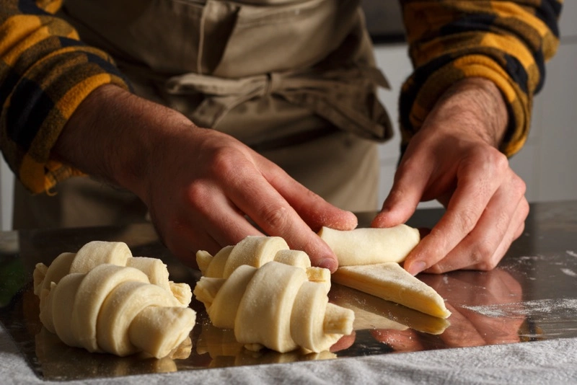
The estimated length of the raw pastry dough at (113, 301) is 4.3 inches.
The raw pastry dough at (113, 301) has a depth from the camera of 31.2 inches.
